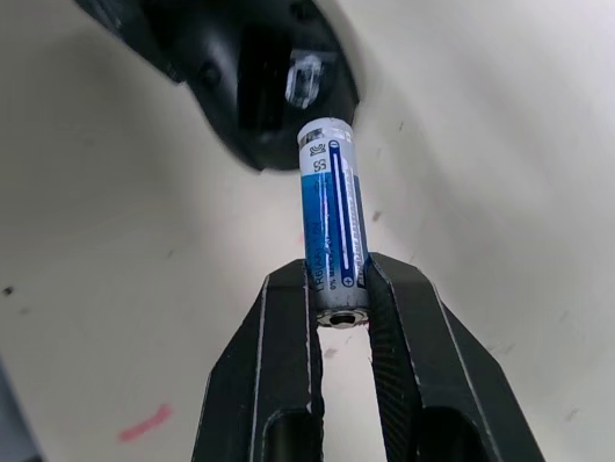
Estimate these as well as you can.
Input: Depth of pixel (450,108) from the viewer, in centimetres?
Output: 19.5 centimetres
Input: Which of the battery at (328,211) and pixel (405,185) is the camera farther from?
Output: pixel (405,185)
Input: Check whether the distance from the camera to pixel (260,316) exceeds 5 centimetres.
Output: yes
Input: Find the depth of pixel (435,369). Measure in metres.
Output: 0.063 metres
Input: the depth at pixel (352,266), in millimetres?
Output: 94 millimetres
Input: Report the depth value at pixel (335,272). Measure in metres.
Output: 0.092 metres
